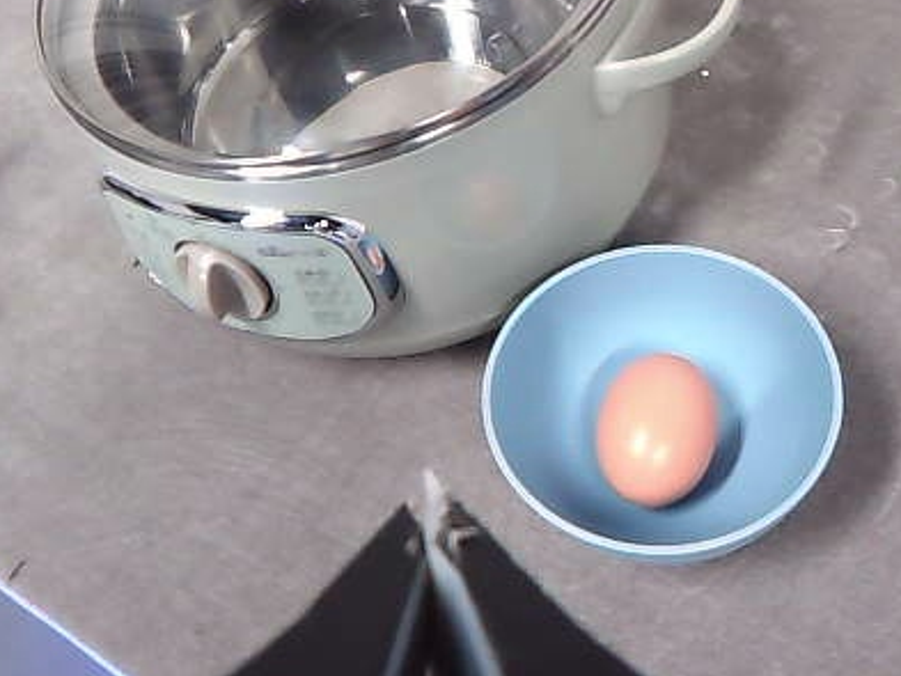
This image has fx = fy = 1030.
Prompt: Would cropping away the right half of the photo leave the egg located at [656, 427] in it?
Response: no

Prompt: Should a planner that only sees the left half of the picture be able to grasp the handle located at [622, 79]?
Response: no

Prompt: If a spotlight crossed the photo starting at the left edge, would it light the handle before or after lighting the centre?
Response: after

